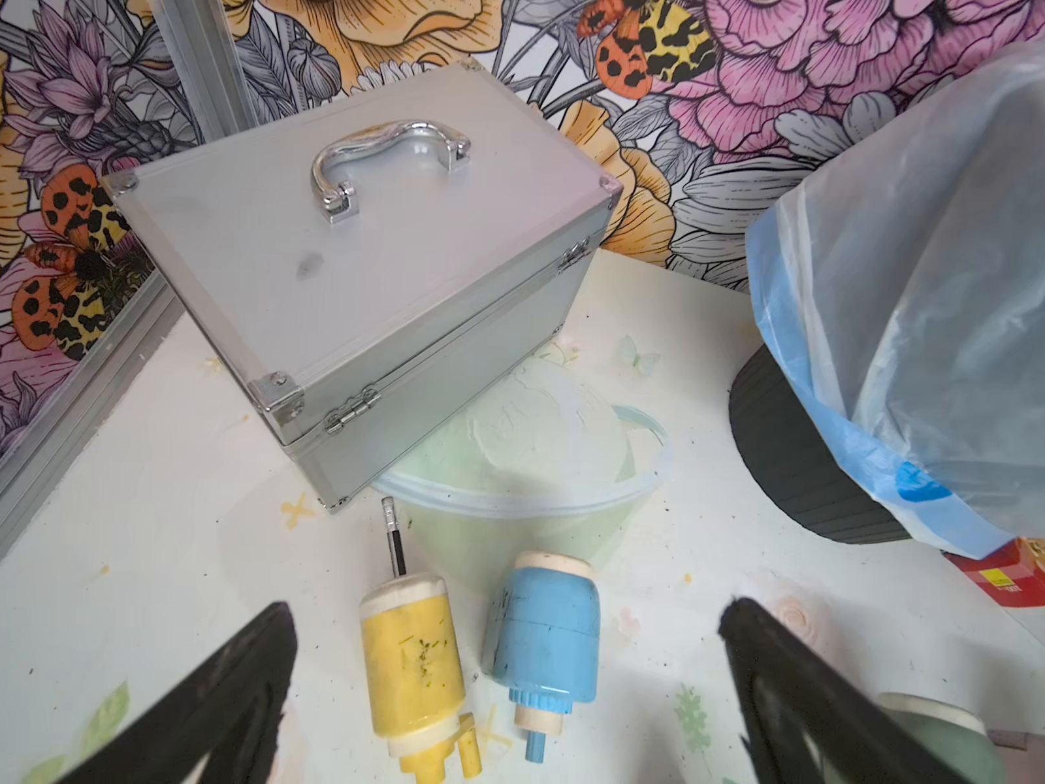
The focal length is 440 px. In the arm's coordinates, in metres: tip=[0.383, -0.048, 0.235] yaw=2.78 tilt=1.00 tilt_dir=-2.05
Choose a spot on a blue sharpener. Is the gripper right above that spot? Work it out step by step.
Blue sharpener: pixel (541, 646)
Going straight down, the gripper lands at: (456, 641)
Error right in the picture ~ 0.040 m
Error up in the picture ~ -0.003 m
Picture right, in the arm's axes = (cos(yaw), sin(yaw)) = (cos(2.78), sin(2.78)) = (-0.935, 0.354)
Picture up, in the arm's axes = (-sin(yaw), cos(yaw)) = (-0.354, -0.935)
Move = error right * picture right + error up * picture up = 0.040 * (-0.935, 0.354) + (-0.003) * (-0.354, -0.935) = (-0.036, 0.017) m
Goal = tip + move = (0.383, -0.048) + (-0.036, 0.017) = (0.347, -0.031) m
Distance to move = sqrt((-0.036)**2 + 0.017**2) = 0.040 m
Lined up (within 0.02 m)? 0.040 >= 0.02, so no
